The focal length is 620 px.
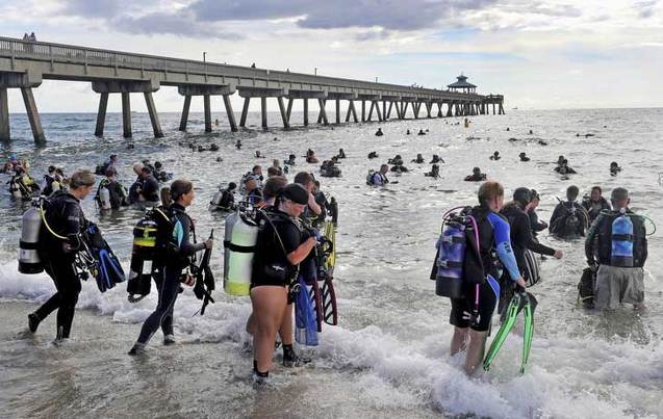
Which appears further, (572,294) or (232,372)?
(572,294)

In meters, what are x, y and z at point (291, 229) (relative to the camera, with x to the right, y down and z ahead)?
(-0.32, 0.16, 5.04)

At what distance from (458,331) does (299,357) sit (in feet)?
5.25

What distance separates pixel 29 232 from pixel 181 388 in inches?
86.2

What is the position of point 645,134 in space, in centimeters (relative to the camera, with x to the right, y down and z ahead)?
(3190, -760, 6266)

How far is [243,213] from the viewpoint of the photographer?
5.19 metres

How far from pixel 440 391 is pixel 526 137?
53316 mm

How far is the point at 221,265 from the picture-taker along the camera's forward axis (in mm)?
11164

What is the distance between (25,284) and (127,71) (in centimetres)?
3853

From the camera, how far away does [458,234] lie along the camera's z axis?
5.13 meters

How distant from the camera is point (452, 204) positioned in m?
19.2

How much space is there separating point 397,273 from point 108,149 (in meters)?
36.4

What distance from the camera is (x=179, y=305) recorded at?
788 centimetres

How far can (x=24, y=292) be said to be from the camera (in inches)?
340

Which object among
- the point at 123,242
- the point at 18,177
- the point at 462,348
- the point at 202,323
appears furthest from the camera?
the point at 18,177

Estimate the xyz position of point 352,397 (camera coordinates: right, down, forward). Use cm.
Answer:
(18, 164, 538)

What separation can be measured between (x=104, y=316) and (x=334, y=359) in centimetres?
320

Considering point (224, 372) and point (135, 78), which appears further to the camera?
point (135, 78)

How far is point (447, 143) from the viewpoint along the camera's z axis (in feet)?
159

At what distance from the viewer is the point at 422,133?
5781 cm

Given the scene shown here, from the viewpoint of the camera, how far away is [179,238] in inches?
228

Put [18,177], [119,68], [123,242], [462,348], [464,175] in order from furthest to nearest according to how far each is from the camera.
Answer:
1. [119,68]
2. [464,175]
3. [18,177]
4. [123,242]
5. [462,348]

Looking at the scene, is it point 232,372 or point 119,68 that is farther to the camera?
point 119,68
